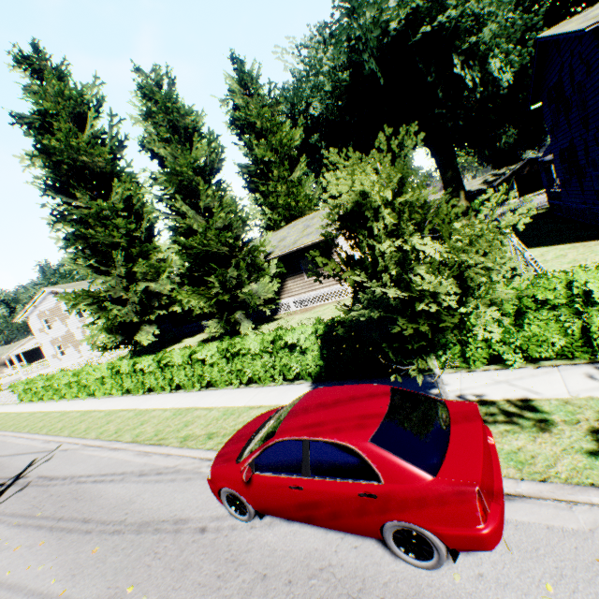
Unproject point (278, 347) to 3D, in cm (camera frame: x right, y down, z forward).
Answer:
(-70, 159, 990)

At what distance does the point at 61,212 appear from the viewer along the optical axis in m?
23.6

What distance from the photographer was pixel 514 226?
2550cm

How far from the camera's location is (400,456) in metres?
3.61

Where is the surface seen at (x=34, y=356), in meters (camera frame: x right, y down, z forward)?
(-62.02, 13.23, 70.00)

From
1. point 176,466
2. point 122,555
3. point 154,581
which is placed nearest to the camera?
point 154,581

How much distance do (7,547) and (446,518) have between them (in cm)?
967

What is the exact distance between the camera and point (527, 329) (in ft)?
20.6

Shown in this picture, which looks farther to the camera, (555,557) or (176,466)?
(176,466)

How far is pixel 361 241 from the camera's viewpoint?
4992mm

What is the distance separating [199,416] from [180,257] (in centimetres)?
1334

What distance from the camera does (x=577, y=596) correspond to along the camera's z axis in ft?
9.62

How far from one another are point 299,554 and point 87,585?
3.86 metres

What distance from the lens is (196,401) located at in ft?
37.2

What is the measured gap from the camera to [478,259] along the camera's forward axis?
3.95 meters

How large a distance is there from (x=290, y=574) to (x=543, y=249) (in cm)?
1803

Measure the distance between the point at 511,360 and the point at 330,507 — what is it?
18.5ft

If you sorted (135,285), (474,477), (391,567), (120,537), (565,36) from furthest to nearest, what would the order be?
(135,285) → (565,36) → (120,537) → (391,567) → (474,477)

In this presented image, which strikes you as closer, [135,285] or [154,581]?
[154,581]

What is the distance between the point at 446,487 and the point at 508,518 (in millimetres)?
1402

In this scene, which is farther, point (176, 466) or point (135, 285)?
point (135, 285)

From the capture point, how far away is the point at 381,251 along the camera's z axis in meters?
4.33

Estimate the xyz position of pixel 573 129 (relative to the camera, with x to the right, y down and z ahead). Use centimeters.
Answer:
(1428, -886, 1562)
